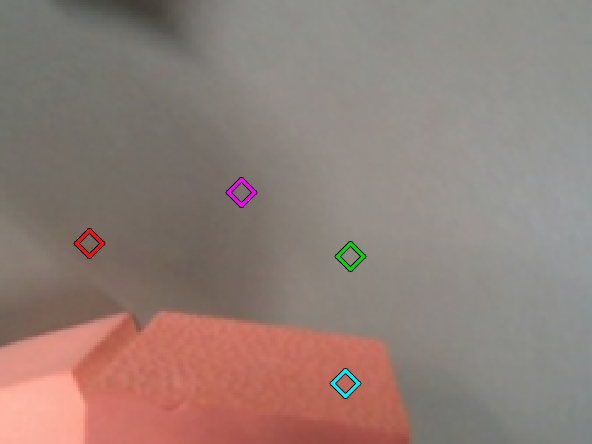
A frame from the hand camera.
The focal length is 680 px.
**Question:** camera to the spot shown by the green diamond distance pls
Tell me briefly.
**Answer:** Looks like 26.2 centimetres.

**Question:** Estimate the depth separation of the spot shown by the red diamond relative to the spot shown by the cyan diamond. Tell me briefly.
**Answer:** 13.3 centimetres behind.

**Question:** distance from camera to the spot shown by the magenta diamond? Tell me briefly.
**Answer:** 26.1 centimetres or so.

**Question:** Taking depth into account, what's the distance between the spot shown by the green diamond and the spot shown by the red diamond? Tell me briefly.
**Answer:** Around 10.6 centimetres, point to point.

